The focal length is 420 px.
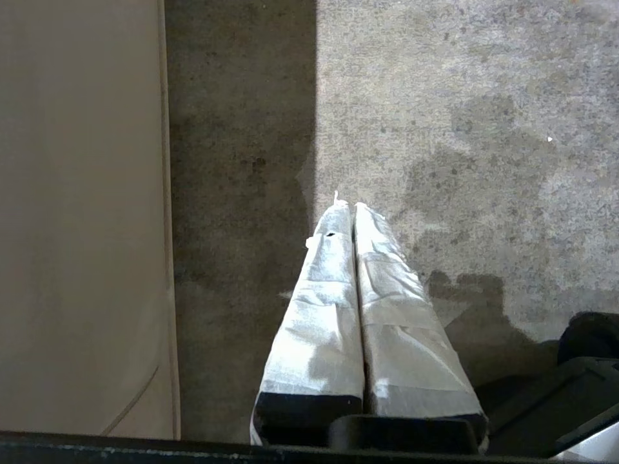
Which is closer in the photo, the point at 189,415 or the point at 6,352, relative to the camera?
the point at 6,352

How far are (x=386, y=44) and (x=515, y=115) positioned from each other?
17.6cm

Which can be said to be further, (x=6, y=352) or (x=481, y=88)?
(x=481, y=88)

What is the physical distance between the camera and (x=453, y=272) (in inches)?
20.81

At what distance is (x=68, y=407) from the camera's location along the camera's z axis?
21.1 cm

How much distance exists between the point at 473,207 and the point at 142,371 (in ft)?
1.349

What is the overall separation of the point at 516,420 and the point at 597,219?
29.8 cm

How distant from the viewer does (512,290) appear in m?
0.528

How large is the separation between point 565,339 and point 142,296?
0.507m

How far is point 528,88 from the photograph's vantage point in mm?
495

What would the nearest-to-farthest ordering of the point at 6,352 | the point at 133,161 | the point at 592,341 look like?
the point at 6,352 → the point at 133,161 → the point at 592,341

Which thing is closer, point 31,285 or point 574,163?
point 31,285

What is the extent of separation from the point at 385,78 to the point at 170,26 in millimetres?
266

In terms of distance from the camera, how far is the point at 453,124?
0.505 m

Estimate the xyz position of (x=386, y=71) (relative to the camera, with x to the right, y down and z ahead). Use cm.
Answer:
(9.2, -19.3, 50.1)

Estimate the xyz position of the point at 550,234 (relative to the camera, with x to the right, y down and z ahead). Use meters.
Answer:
(0.301, 0.004, 0.516)

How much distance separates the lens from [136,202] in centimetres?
29.4

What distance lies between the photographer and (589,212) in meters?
0.510

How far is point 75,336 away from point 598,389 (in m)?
0.364

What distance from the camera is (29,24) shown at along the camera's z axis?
0.175m

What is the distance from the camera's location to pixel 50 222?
191 mm

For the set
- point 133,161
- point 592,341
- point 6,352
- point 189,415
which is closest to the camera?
point 6,352

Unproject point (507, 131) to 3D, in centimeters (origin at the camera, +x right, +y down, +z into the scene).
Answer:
(23.9, -12.2, 50.3)
